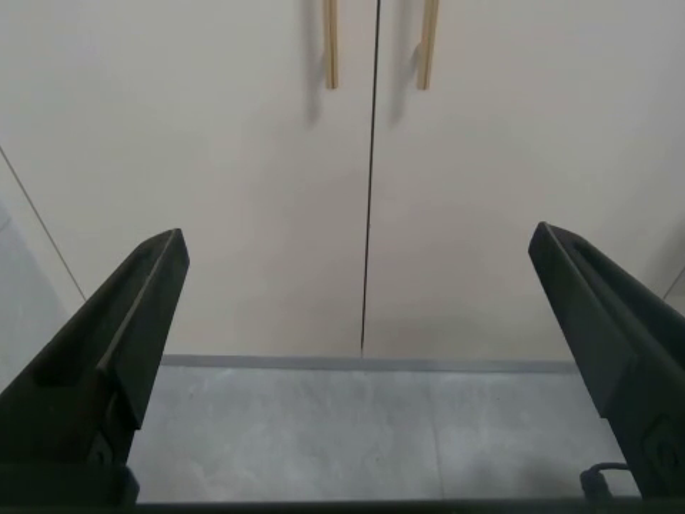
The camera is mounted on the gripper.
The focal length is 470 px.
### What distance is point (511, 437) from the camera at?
The estimated depth of point (511, 437) from the camera is 744 millimeters.

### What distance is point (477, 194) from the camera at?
The estimated depth of point (477, 194) from the camera is 512 millimeters.

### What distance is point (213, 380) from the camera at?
The estimated depth of point (213, 380) from the camera is 801 millimeters.

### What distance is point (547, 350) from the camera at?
The estimated depth of point (547, 350) from the camera is 707 millimeters.

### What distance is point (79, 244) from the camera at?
The estimated depth of point (79, 244) from the camera is 552 millimeters.

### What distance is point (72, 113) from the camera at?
The estimated depth of point (72, 113) from the camera is 438 millimeters.

